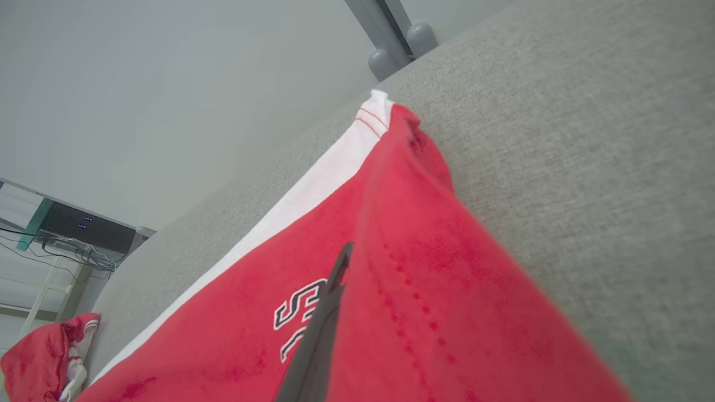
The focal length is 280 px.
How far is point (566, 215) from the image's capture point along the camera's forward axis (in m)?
0.071

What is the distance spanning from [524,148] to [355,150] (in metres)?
0.069

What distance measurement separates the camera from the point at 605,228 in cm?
6.5

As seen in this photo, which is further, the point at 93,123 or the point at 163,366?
the point at 93,123

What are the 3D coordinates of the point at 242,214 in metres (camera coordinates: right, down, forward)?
(-0.082, -0.006, 0.194)

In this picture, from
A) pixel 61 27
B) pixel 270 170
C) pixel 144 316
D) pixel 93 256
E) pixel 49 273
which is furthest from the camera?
pixel 49 273

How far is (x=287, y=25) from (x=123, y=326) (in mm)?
443

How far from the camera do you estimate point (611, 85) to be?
0.079 metres

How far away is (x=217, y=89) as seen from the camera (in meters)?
0.501

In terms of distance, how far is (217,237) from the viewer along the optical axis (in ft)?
0.665

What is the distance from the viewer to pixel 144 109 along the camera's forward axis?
0.532 m

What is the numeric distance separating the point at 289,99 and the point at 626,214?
0.551 meters

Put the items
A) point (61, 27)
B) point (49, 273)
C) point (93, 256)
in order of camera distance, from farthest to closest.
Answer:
point (49, 273) > point (93, 256) > point (61, 27)

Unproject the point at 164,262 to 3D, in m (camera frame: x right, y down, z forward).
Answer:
(-0.178, 0.036, 0.250)

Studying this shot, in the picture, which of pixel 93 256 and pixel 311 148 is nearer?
pixel 311 148

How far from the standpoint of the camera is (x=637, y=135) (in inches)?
2.72

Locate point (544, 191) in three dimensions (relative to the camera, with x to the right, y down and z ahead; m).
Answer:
(0.053, -0.009, 0.077)

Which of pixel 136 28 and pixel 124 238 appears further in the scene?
pixel 124 238

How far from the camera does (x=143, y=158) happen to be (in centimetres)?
65.0

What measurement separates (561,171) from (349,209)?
7.1cm

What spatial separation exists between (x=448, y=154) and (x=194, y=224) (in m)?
0.230

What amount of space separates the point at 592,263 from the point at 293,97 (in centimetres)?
54.8

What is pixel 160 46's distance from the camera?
1.407 ft
